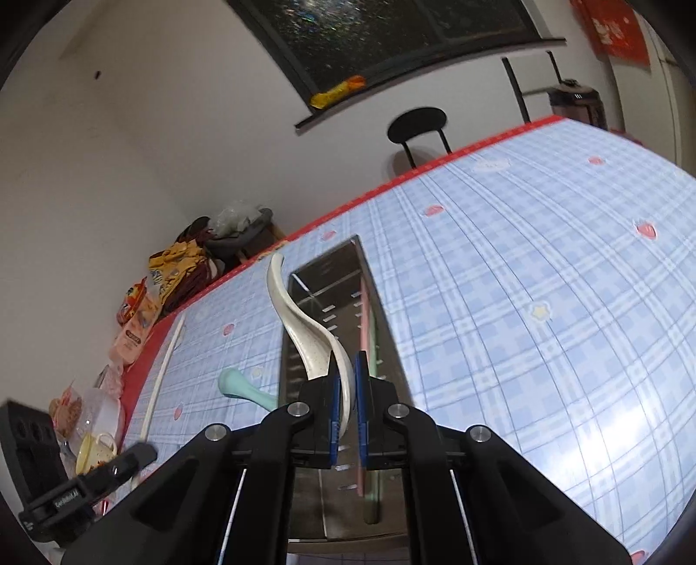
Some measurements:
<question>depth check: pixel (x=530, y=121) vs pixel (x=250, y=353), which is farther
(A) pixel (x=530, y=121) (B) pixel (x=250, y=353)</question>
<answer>A</answer>
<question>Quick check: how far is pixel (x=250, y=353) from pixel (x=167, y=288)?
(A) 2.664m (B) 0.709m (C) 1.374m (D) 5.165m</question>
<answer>B</answer>
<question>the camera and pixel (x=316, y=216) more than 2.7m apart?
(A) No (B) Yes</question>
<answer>A</answer>
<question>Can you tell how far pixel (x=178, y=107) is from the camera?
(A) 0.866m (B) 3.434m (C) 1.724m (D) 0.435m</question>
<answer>A</answer>
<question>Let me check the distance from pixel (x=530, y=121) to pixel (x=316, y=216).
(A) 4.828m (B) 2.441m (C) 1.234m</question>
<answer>C</answer>
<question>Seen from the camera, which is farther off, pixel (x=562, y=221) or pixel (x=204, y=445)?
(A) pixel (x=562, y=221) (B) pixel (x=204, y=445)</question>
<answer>A</answer>
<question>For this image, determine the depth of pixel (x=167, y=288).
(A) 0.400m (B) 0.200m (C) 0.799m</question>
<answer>C</answer>
